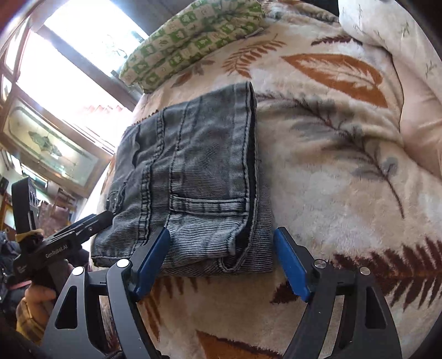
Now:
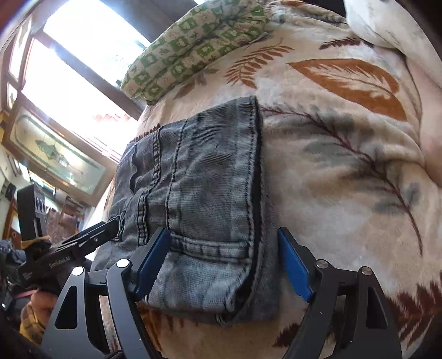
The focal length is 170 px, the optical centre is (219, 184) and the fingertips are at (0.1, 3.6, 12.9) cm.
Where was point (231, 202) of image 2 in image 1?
[229, 165]
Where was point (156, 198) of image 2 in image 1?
[160, 166]
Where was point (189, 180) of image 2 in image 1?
[193, 147]
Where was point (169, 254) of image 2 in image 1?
[173, 216]
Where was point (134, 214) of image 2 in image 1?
[137, 183]
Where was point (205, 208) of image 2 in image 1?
[207, 170]
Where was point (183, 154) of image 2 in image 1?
[187, 127]
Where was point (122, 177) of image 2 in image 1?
[124, 155]
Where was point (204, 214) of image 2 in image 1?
[205, 176]
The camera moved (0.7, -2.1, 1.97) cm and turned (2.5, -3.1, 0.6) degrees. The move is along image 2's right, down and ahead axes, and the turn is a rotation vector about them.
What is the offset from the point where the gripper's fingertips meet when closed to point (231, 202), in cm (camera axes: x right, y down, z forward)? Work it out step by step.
Match in image 1: (229, 165)
Lens distortion: small
With the camera's turn undone = (229, 165) rotated by (-2.5, 3.1, -0.6) degrees = (238, 172)
Shift in y = 172 - 202 = -30 px
Pixels from centre = 172 - 184 = -12 px
Depth = (focal length · move down - pixels from centre · move ahead) / shift = (170 · (-2.1) - (-12) · 1.97) / (-30) = (-357 - (-23.64)) / (-30) = -333.36 / (-30) = 11.1 cm
Right of the camera = (x - centre x) · depth / focal length = (231 - 219) · 11.1 / 170 = 0.8 cm
Down from the camera = (y - centre y) · depth / focal length = (202 - 184) · 11.1 / 170 = 1.2 cm
From the fingertips = (right, down, depth) - fingertips = (0.8, 1.2, 11.1) - (0.1, 3.6, 12.9) = (0.7, -2.4, -1.8) cm
Would the fingertips close on that exact spot? no
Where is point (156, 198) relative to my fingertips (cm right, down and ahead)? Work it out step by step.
Match in image 1: (160, 166)
Lens distortion: small
With the camera's turn undone = (160, 166) rotated by (-2.5, 3.1, -0.6) degrees = (170, 174)
Shift in y = 174 - 198 = -24 px
Pixels from centre = 174 - 184 = -10 px
Depth = (focal length · move down - pixels from centre · move ahead) / shift = (170 · (-2.1) - (-10) · 1.97) / (-24) = (-357 - (-19.7)) / (-24) = -337.3 / (-24) = 14.1 cm
Right of the camera ≈ -5.4 cm
Down from the camera ≈ 1.2 cm
From the fingertips = (right, down, depth) - fingertips = (-5.4, 1.2, 14.1) - (0.1, 3.6, 12.9) = (-5.5, -2.4, 1.2) cm
Would the fingertips close on that exact spot? no
